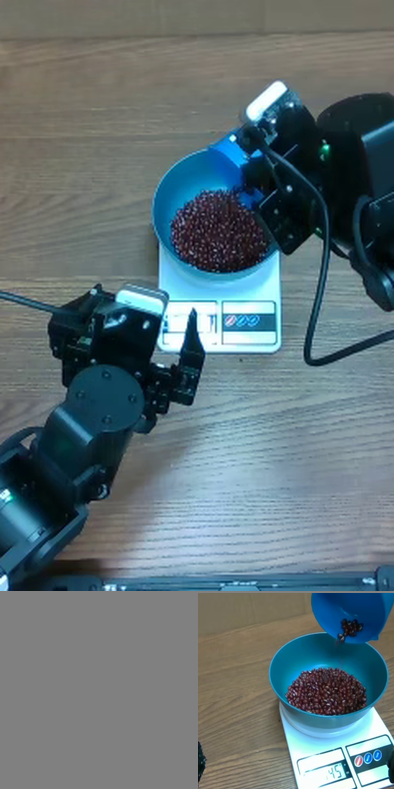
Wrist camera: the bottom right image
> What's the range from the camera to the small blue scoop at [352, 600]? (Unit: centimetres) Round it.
21
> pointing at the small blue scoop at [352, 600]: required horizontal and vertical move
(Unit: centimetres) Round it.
right: 6 and up: 6
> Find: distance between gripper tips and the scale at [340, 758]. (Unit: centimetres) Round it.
21
